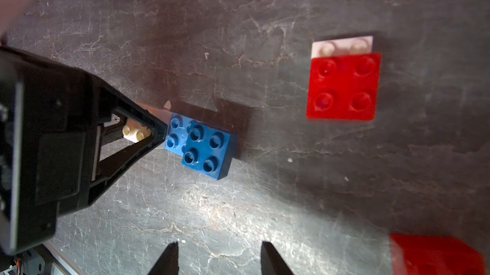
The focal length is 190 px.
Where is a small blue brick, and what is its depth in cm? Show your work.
Position in the image: (209, 148)
Endpoints: (199, 172), (214, 129)
Size in the image = √((214 - 199)² + (172 - 129)²) = 46 px
Physical size ≈ 3.0 cm
Depth = focal length · physical size / size in the image = 190 · 3.0 / 46 = 12.4 cm
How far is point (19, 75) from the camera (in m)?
0.062
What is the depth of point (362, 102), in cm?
9.6
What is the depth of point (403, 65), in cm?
12.1
